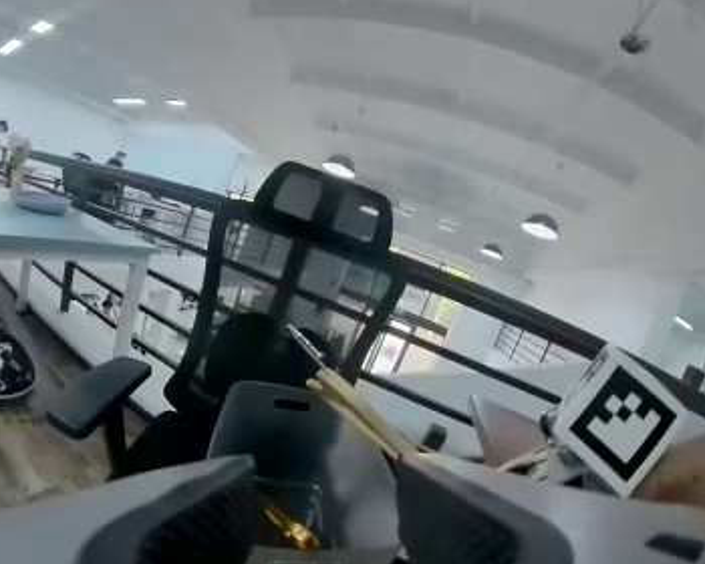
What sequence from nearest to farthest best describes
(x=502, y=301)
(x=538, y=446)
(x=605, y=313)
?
(x=538, y=446) < (x=502, y=301) < (x=605, y=313)

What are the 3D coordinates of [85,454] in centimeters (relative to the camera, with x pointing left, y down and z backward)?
(94.1, 60.0, -73.7)

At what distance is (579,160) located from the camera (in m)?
3.766

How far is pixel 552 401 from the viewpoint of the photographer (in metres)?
0.860

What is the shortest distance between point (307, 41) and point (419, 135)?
2.268 m

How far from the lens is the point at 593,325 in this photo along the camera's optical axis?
384.5 centimetres

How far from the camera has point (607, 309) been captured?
142.54 inches

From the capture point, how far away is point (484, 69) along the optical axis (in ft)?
10.264

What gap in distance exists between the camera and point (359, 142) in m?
5.512

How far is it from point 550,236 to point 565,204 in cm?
152.0

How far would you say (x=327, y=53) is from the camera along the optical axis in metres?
3.703

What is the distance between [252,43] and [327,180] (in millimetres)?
4413

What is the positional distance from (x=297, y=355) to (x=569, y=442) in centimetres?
62.8

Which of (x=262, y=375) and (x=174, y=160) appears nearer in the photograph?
(x=262, y=375)

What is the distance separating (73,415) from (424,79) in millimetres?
4658

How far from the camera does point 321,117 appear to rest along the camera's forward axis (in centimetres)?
516.5

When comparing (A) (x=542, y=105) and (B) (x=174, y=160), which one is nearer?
(A) (x=542, y=105)

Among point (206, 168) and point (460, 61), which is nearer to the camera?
point (460, 61)

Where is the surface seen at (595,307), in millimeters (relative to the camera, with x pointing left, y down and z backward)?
(-3621, 305, -3920)

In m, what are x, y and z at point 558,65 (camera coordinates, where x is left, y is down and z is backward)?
(-2.162, -2.270, -2.527)

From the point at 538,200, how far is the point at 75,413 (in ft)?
20.500

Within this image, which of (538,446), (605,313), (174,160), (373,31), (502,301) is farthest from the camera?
(174,160)

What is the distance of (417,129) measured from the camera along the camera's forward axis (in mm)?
4678
